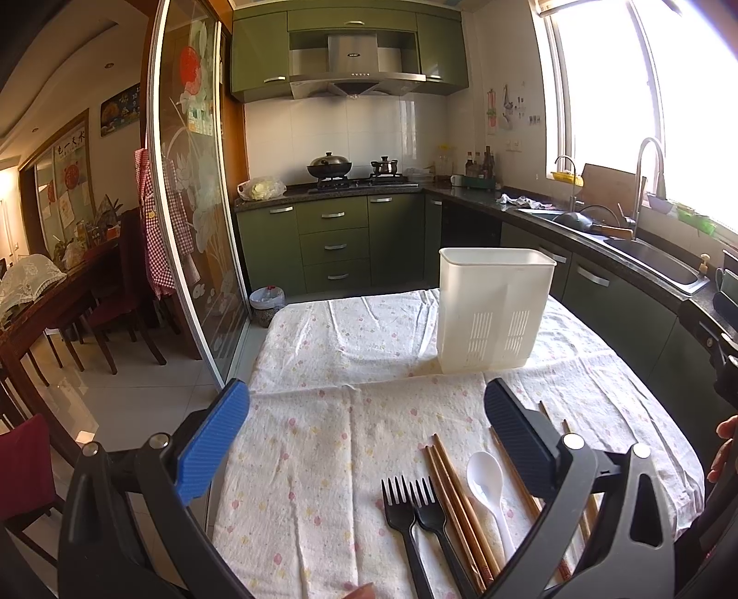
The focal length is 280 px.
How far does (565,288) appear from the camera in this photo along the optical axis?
0.746 metres

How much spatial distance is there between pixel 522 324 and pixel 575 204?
1165mm

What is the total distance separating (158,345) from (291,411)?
1.941 meters

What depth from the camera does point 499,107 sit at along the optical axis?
1.475 meters

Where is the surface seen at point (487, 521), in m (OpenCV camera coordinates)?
(0.110, 0.199, 0.182)

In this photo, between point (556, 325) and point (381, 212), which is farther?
point (381, 212)

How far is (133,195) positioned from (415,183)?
1.996 m

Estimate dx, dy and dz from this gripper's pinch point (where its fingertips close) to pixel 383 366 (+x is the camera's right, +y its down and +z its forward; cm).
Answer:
(2.4, 5.4, 26.1)

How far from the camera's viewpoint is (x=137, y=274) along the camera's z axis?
1.205 meters

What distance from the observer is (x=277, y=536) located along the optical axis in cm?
18.1

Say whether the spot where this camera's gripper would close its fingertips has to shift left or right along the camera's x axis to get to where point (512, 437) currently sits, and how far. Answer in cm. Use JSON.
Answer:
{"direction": "right", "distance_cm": 4.9}

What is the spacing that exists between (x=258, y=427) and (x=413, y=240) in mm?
1849

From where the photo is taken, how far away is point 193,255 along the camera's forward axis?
1.090 m

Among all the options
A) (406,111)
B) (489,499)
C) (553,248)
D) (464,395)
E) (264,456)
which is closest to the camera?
(489,499)

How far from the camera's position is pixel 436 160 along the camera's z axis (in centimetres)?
221.2

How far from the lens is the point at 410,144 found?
2153mm

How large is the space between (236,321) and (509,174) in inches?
80.02

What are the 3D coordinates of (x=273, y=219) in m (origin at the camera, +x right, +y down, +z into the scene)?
(-0.605, -0.550, 1.734)

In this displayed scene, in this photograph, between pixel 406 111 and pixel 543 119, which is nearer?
pixel 543 119

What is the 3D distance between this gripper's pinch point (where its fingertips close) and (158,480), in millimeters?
99

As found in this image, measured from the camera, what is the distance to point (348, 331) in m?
0.476

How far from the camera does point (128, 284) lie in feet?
3.914

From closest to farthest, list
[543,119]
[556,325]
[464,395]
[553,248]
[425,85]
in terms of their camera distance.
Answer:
1. [464,395]
2. [556,325]
3. [553,248]
4. [543,119]
5. [425,85]

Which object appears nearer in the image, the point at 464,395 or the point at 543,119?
the point at 464,395

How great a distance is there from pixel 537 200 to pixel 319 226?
1.390 m

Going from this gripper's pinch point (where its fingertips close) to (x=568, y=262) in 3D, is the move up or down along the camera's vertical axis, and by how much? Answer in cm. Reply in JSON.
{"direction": "up", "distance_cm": 16.2}

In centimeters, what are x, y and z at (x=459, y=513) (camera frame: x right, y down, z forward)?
(8.4, 19.1, 19.5)
